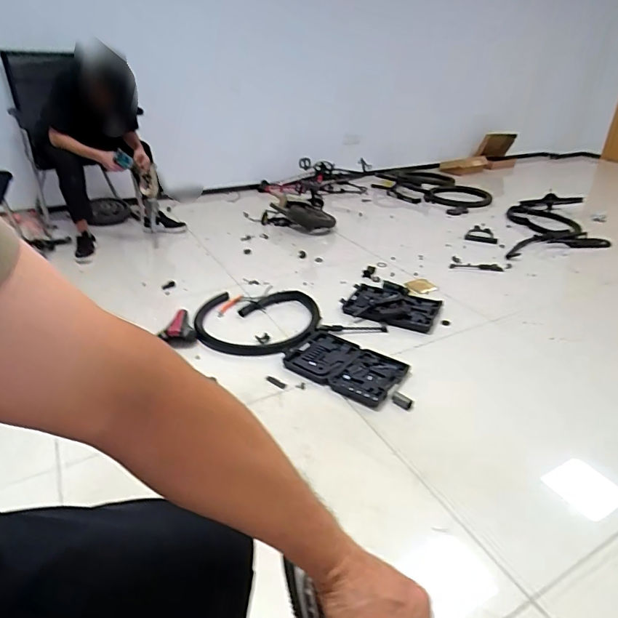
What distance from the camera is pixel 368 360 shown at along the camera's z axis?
1.502 metres

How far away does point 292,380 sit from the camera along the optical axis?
4.680 feet

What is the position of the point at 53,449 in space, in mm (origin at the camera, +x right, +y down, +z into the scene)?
(-659, 363, 1143)

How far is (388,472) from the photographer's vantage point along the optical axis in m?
1.151

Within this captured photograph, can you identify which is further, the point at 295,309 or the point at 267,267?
the point at 267,267

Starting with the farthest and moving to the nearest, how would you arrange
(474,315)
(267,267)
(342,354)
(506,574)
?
(267,267) > (474,315) > (342,354) > (506,574)

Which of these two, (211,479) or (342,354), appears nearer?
(211,479)

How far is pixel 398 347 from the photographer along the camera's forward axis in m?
1.592

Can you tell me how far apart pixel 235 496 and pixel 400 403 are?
1.065 metres

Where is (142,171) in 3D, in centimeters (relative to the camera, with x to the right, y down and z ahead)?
(-80.0, -66.1, 212.6)

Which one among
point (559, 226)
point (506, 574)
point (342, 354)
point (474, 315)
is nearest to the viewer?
point (506, 574)

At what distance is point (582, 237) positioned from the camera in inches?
89.54

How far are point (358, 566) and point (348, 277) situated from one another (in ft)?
5.848

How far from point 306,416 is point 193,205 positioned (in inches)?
75.39

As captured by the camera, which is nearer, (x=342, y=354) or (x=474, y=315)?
(x=342, y=354)

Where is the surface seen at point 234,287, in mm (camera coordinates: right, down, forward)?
(-348, -100, 2068)

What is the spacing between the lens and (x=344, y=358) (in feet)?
4.990

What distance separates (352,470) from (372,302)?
81.0 cm

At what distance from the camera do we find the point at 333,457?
118.7cm

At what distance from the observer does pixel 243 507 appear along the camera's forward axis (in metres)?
0.336

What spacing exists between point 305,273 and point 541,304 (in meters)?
1.055

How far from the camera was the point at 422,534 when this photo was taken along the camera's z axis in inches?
39.22

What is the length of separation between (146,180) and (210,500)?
2097 mm
